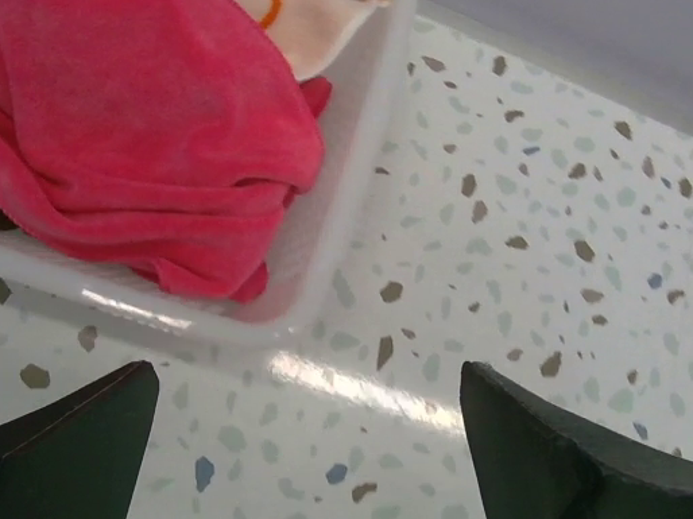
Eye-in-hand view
To get my fingers lined up with the hot pink towel at [124, 111], which way and how far do I move sideways?
Should be 0.106 meters to the left.
After going 0.3 meters forward, am I still short of the hot pink towel at [124, 111]?
no
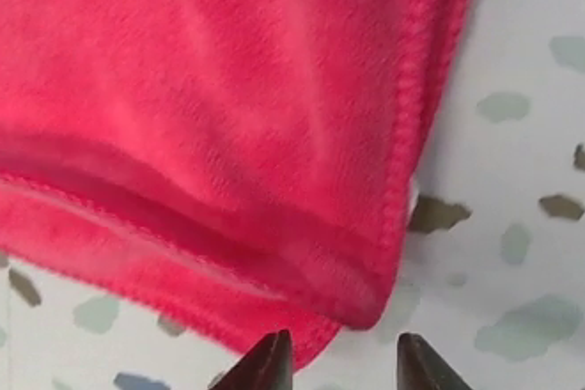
To get my fingers lined up with the pink towel at [144, 59], which way and how far do I move sideways?
Should be 0.047 meters to the left.
After going 0.04 meters forward, am I still short of the pink towel at [144, 59]?
yes
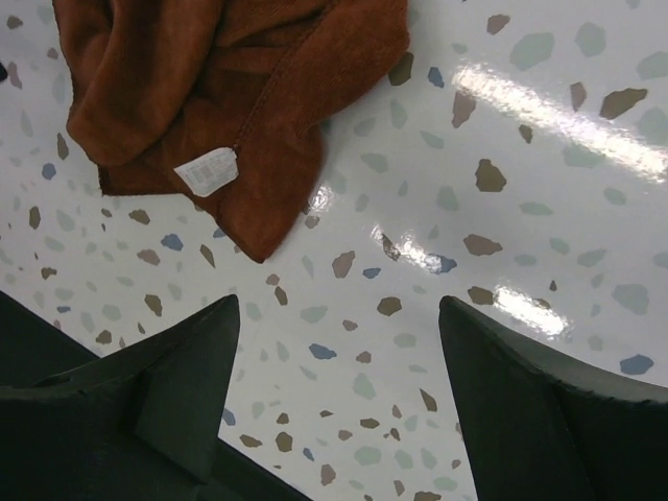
To get my fingers lined up with the dark brown towel at [180, 78], which way and how far do I move sideways?
Should be 0.084 meters to the left.
After going 0.05 meters forward, am I still short of the dark brown towel at [180, 78]?
yes
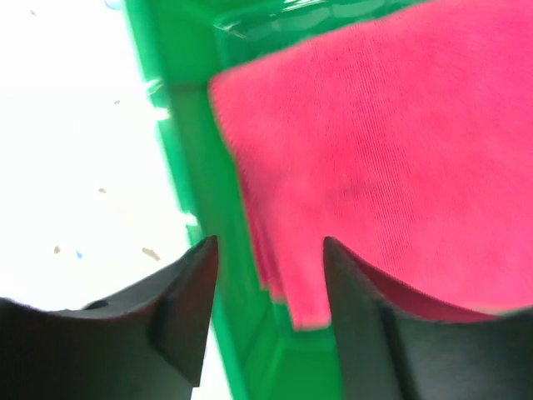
To get my fingers lined up with the pink towel at [378, 135], which way and how far do I move sideways?
Should be 0.057 meters to the right.
After going 0.02 meters forward, am I still short of the pink towel at [378, 135]?
yes
